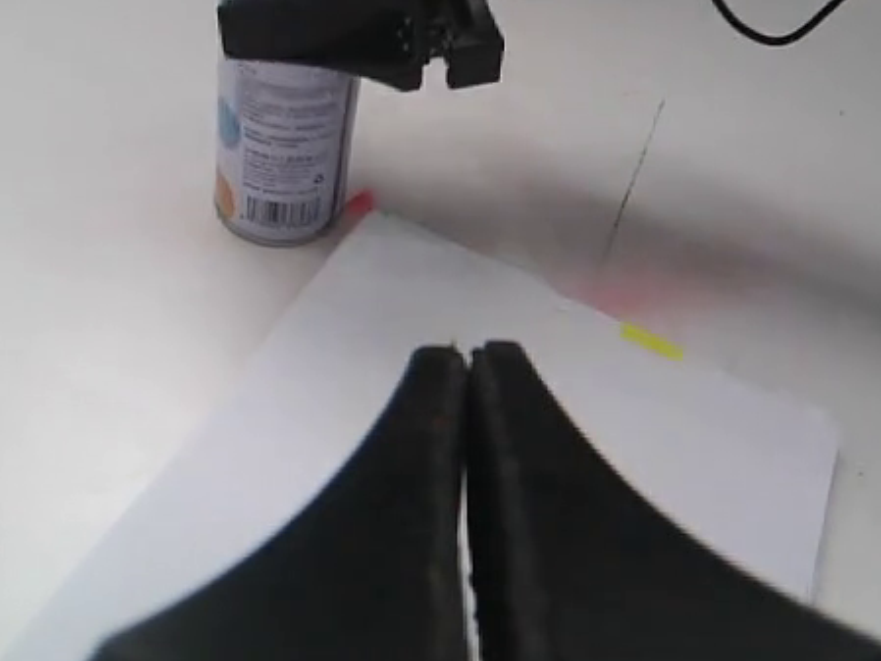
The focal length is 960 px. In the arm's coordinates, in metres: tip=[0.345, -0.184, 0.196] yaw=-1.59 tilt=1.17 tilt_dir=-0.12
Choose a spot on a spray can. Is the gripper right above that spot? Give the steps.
Spray can: at (289, 144)
Spot straight below the gripper: below the picture
Offset right in the picture: about -0.035 m
Offset up in the picture: about 0.236 m
Picture right, in the arm's axes = (cos(yaw), sin(yaw)) = (cos(-1.59), sin(-1.59)) = (-0.019, -1.000)
Picture up, in the arm's axes = (-sin(yaw), cos(yaw)) = (1.000, -0.019)
Move = offset right * picture right + offset up * picture up = -0.035 * (-0.019, -1.000) + 0.236 * (1.000, -0.019) = (0.237, 0.031) m
New position = tip + move = (0.345, -0.184) + (0.237, 0.031) = (0.582, -0.153) m
Distance to move = sqrt(0.237^2 + 0.031^2) = 0.239 m
Lined up (within 0.02 m)? 0.239 >= 0.02, so no
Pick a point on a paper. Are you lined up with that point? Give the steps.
Paper: at (621, 438)
Spot straight below the gripper: below the picture
Offset right in the picture: about 0.118 m
Offset up in the picture: about 0.153 m
Picture right, in the arm's axes = (cos(yaw), sin(yaw)) = (cos(-1.59), sin(-1.59)) = (-0.019, -1.000)
Picture up, in the arm's axes = (-sin(yaw), cos(yaw)) = (1.000, -0.019)
Move = offset right * picture right + offset up * picture up = 0.118 * (-0.019, -1.000) + 0.153 * (1.000, -0.019) = (0.151, -0.121) m
New position = tip + move = (0.345, -0.184) + (0.151, -0.121) = (0.496, -0.305) m
Distance to move = sqrt(0.151^2 + (-0.121)^2) = 0.193 m
Lined up (within 0.02 m)? 0.193 >= 0.02, so no
